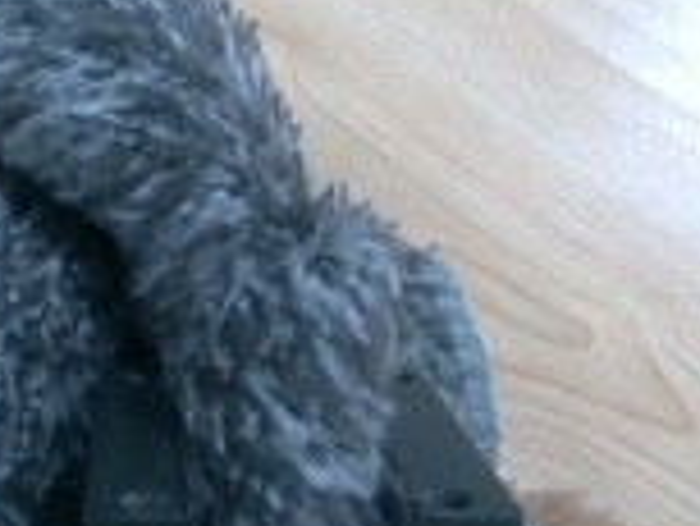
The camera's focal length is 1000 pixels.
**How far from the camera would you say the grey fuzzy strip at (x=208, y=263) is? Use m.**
0.089

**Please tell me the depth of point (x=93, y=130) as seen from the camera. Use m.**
0.096

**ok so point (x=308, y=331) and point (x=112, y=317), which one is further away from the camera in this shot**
point (x=112, y=317)

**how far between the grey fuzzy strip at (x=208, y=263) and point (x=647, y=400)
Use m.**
0.141

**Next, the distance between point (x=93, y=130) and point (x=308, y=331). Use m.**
0.030

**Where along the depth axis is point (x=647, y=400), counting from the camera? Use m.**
0.208

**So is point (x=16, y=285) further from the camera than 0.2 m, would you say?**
nope

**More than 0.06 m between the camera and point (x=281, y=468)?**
yep

